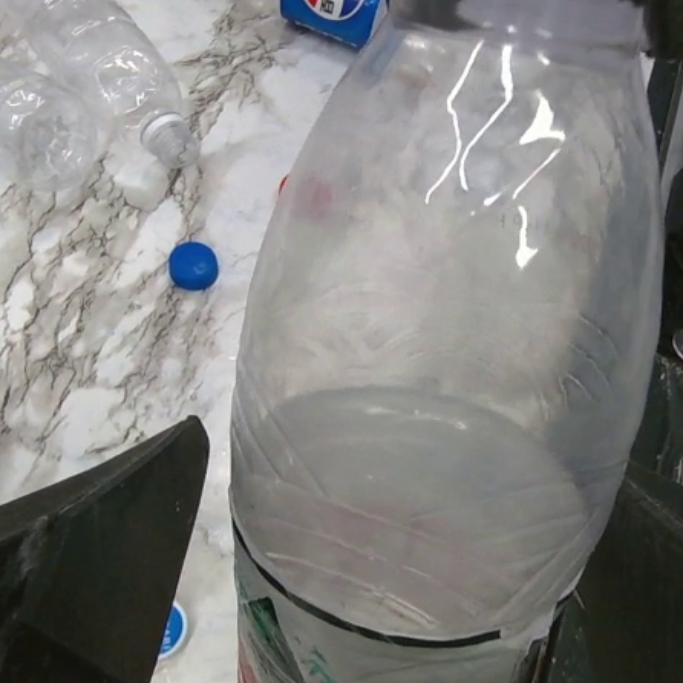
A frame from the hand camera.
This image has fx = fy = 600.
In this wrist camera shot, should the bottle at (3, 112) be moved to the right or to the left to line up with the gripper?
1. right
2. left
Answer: 1. right
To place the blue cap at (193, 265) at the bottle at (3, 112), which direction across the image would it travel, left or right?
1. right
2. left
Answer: 2. left
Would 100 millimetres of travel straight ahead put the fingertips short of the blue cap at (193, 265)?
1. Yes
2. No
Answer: 1. Yes
